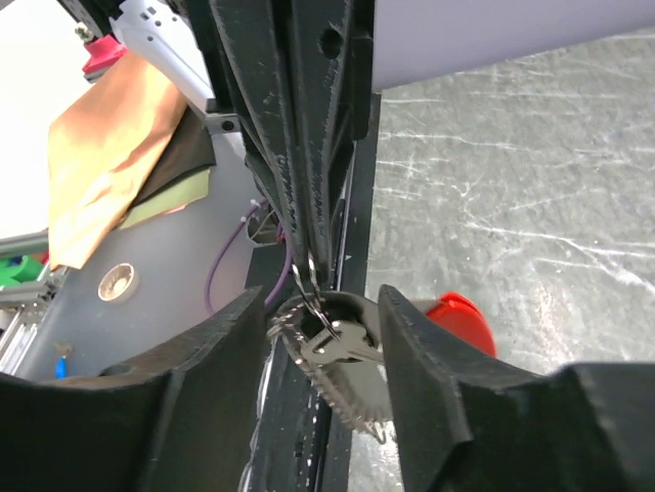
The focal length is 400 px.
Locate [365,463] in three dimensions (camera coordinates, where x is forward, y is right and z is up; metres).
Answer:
(0.365, 0.028, -0.200)

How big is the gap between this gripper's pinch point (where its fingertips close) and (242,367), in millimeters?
48

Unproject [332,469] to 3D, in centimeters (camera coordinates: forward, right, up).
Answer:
(37.4, -0.3, -21.1)

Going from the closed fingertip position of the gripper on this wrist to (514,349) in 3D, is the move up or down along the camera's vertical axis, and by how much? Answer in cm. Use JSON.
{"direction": "down", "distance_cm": 8.0}

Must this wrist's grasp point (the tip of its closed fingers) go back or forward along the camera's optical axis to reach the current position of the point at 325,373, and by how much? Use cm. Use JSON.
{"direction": "forward", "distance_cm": 1.9}

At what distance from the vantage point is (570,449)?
33 millimetres

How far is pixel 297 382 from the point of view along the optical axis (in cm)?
43.1

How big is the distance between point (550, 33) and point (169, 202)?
67.2cm

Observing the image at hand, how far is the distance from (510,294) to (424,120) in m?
0.311

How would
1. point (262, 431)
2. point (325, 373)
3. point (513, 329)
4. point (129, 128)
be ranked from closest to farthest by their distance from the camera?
1. point (325, 373)
2. point (513, 329)
3. point (262, 431)
4. point (129, 128)

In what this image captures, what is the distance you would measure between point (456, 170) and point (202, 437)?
1.652 ft

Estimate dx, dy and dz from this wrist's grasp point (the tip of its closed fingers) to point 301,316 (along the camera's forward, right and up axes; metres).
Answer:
(0.006, -0.008, -0.009)

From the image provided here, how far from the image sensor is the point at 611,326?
35.9 cm

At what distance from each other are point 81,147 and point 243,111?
803mm

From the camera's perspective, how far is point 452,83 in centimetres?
63.1

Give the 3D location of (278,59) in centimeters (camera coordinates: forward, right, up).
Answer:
(13.3, -1.9, 6.1)

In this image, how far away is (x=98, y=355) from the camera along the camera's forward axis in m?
0.554

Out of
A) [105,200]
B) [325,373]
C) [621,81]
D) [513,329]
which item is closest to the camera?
[325,373]

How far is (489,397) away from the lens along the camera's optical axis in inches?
1.76

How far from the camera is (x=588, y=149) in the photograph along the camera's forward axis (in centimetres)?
47.4

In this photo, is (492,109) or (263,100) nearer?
(263,100)

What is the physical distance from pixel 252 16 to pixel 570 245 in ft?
1.319

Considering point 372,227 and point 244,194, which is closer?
point 372,227

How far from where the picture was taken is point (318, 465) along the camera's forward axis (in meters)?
0.379

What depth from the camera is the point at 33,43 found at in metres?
1.229

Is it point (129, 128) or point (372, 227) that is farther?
point (129, 128)

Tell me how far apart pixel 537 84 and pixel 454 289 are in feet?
1.129
